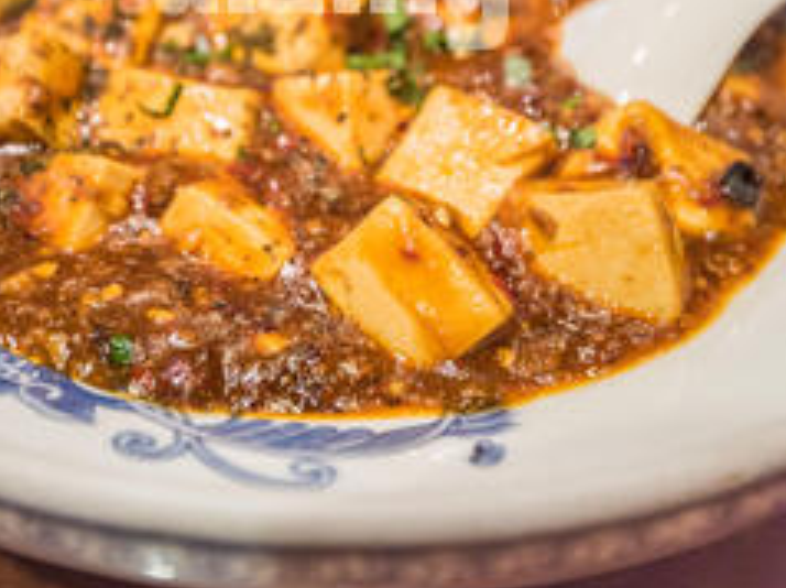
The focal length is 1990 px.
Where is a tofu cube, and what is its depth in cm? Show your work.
Position in the image: (411, 289)
Edge pixels: (338, 246), (493, 331)
Size in pixels = sqrt((493 - 338)^2 + (331 - 246)^2) = 177 px
Actual size ≈ 2.7 cm
Depth = focal length * actual size / size in pixels = 1990 * 2.7 / 177 = 30.4 cm
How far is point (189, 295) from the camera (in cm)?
31.0
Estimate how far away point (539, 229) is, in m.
0.32
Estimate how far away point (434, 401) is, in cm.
29.0
